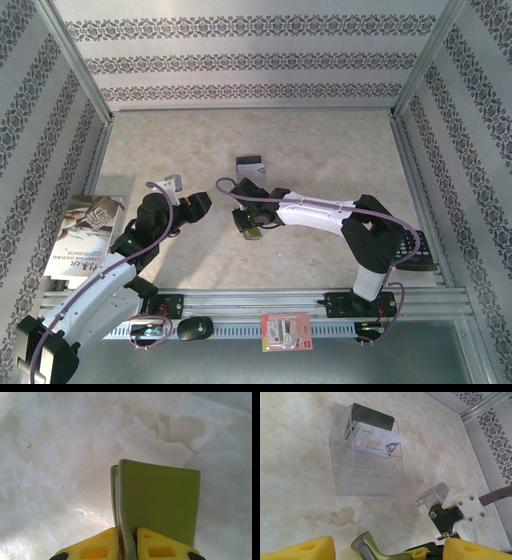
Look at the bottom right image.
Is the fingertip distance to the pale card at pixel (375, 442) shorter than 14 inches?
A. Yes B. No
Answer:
A
